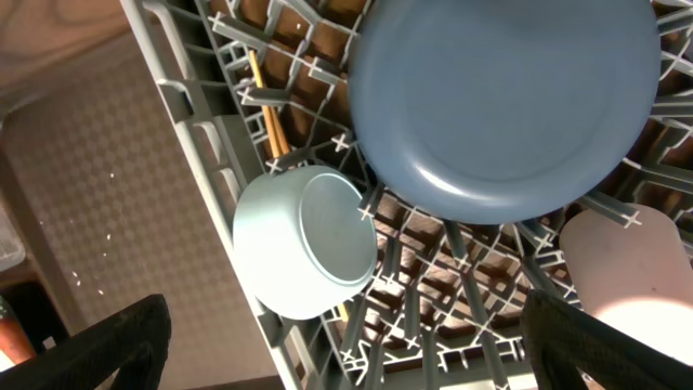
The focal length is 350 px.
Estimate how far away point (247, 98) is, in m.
0.246
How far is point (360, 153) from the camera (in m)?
0.316
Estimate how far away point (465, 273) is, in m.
0.322
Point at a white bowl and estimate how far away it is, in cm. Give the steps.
Location: (304, 238)
Edges: (290, 171), (318, 314)
Apparent size = √((318 - 290)² + (314 - 171)²) = 146 px
Actual size ≈ 10.2 cm
Depth = focal length × actual size / apparent size = 350 × 10.2 / 146 = 24.5 cm
